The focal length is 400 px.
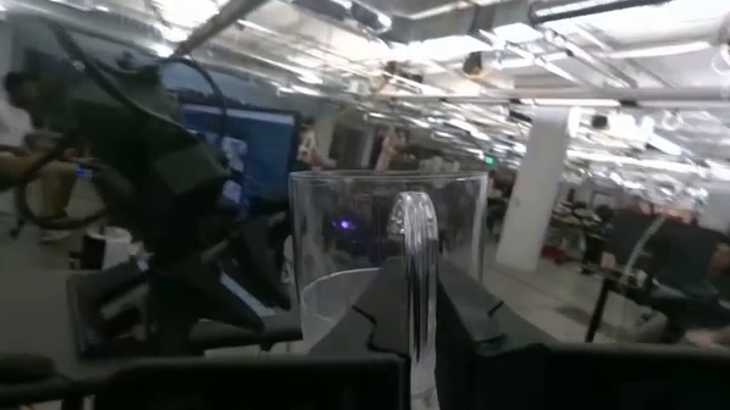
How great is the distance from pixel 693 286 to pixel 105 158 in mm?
3159

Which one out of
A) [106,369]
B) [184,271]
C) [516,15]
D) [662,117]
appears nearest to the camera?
[184,271]

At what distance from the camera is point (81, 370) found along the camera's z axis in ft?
2.683

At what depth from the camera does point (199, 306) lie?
0.313 m

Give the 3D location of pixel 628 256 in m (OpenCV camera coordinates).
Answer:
(1.898, 0.374, 2.814)

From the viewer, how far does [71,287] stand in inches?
44.57

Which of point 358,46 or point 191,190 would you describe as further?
point 358,46

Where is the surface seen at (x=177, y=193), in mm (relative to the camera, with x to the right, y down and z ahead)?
(-145, -9, 309)

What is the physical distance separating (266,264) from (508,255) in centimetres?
592.4

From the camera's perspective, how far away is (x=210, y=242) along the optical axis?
0.328 metres

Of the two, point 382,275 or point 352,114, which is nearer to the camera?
point 382,275

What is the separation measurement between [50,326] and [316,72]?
15.004 ft

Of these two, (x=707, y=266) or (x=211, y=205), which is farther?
(x=707, y=266)

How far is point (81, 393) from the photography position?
0.791 meters

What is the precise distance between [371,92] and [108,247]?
424.8 cm

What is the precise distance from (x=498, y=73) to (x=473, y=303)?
17.453 ft

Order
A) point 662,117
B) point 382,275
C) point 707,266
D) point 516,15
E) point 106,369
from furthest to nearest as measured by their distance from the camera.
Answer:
1. point 662,117
2. point 516,15
3. point 707,266
4. point 106,369
5. point 382,275

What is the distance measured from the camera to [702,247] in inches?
97.69

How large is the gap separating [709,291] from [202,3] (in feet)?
15.748

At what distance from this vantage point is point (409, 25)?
14.519 ft

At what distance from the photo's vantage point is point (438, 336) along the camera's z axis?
0.277 ft

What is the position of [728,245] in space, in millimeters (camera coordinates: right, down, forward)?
(2280, 257, 2433)

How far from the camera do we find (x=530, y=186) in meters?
5.665
